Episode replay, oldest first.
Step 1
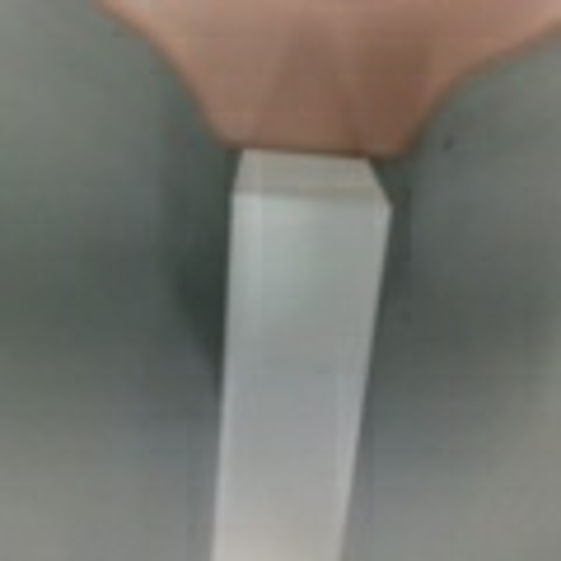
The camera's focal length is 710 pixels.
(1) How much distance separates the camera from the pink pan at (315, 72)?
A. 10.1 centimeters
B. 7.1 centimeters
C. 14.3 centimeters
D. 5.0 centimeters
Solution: A
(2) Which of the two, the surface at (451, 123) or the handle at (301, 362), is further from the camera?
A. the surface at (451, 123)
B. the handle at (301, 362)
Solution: A
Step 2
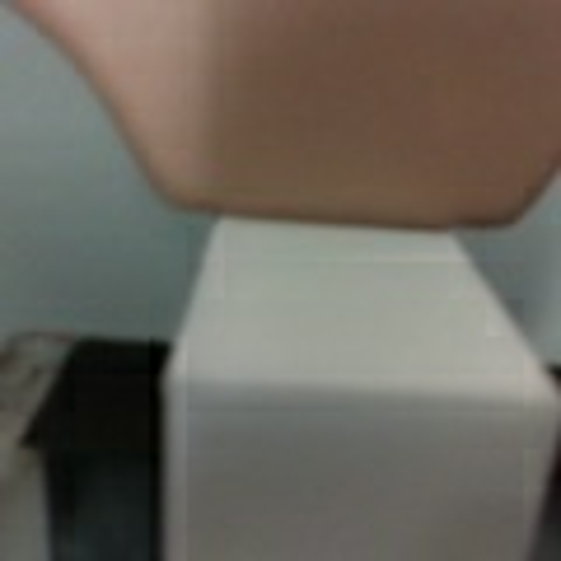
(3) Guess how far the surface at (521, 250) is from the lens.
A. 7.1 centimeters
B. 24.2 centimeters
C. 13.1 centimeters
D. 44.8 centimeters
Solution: C
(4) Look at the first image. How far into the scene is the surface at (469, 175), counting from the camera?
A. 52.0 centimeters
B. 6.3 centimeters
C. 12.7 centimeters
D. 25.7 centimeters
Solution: C
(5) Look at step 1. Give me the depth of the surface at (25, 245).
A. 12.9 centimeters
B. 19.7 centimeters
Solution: A
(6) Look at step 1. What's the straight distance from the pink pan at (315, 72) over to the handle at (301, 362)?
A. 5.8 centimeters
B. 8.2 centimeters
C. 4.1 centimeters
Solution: C
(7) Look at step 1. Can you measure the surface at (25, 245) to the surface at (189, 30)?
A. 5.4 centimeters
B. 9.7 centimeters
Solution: A
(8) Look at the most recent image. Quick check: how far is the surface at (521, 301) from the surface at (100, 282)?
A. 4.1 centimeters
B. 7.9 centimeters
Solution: B
